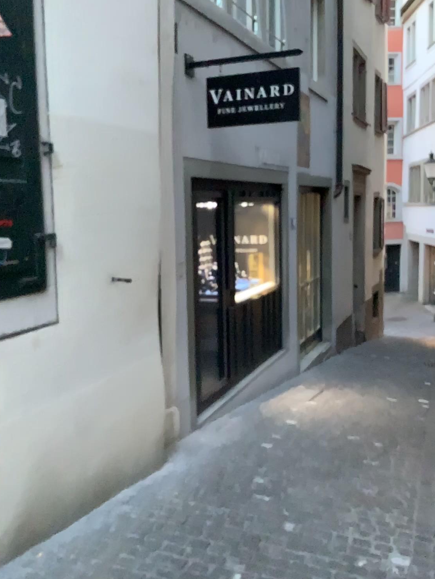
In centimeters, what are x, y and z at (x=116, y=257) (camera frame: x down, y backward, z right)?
(-18, -350, -56)

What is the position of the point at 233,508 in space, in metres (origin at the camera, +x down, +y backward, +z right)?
(1.21, -3.53, 0.09)

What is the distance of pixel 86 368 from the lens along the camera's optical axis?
329 cm

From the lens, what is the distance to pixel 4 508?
9.01 ft

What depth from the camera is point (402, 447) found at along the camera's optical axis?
493 centimetres

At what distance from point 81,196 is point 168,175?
1543 millimetres

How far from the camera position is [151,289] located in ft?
13.4

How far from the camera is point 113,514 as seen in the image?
338cm

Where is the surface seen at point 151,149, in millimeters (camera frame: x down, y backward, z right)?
(-864, -3857, -408)

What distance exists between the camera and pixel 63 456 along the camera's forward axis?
3141 millimetres

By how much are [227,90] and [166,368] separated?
2.19 metres

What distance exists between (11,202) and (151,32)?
65.7 inches

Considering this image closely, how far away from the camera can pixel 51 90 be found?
9.56 feet

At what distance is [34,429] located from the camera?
2.91 m

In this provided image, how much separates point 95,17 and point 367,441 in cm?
365

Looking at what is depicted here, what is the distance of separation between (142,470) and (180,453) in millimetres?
493

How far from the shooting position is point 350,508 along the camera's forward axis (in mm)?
3673
